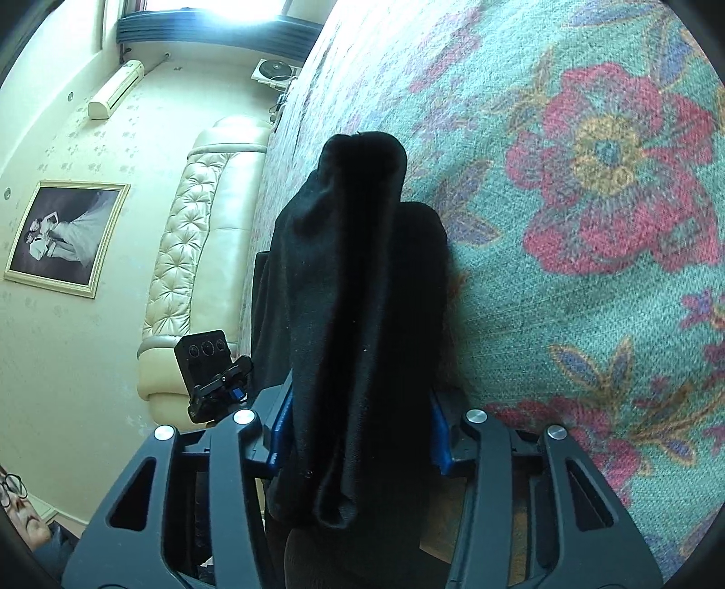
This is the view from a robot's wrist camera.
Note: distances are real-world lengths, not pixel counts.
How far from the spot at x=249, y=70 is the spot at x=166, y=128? 1.25m or so.
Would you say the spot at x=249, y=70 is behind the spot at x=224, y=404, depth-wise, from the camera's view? Yes.
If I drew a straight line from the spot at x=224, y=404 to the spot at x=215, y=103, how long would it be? The distance is about 2.84m.
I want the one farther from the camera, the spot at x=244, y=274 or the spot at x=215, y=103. That's the spot at x=215, y=103.
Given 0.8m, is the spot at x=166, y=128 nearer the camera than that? No.
